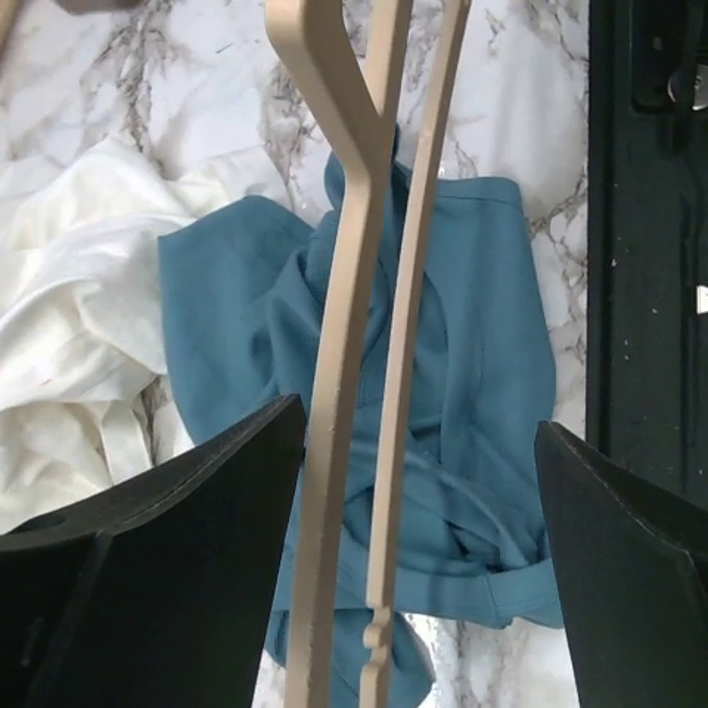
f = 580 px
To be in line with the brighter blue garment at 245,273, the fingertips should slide 103 mm to the left.
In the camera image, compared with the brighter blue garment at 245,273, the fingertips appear lower.
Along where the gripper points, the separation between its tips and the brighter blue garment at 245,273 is 171 mm.
